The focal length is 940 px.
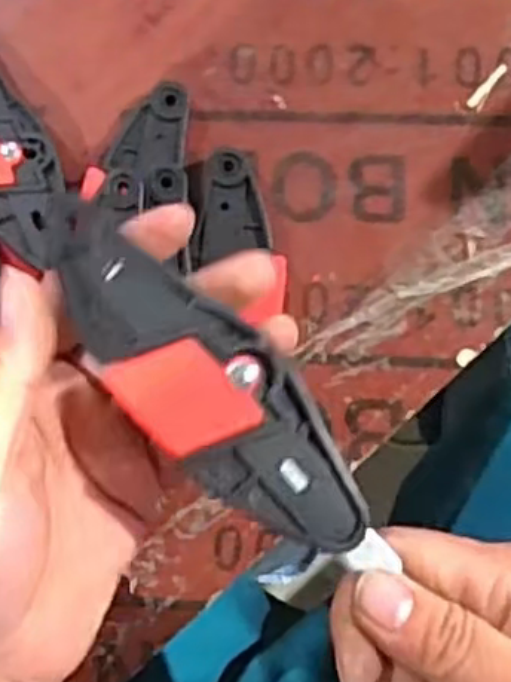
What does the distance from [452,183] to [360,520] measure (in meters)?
0.20

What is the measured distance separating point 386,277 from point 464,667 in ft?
0.68

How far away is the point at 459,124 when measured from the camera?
0.43 m

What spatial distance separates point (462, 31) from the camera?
0.43m

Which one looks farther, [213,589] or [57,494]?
[213,589]

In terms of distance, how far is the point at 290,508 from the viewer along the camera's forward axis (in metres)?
0.28

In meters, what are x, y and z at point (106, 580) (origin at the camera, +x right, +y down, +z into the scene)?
(-0.047, 0.076, 0.303)

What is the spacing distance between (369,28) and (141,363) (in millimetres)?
236

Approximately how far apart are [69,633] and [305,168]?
23.2 cm

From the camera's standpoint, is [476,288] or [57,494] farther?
[476,288]

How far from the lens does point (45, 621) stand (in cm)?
28.8

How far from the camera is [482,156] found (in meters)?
0.42

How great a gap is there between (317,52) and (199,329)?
0.21 m

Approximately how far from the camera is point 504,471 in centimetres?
45.9

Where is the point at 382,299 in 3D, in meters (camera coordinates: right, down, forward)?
(0.057, -0.019, 0.425)

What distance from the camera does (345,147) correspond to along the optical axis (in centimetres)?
43.1

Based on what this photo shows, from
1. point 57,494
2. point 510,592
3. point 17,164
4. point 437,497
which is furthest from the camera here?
point 437,497

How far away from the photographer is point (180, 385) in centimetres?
27.4

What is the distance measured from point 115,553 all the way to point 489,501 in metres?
0.22

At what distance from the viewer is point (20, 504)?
270 millimetres

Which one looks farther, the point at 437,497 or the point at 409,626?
the point at 437,497

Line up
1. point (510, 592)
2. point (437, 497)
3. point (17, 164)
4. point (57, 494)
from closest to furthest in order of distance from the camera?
1. point (510, 592)
2. point (57, 494)
3. point (17, 164)
4. point (437, 497)

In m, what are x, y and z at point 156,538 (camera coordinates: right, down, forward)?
(-0.044, 0.088, 0.427)
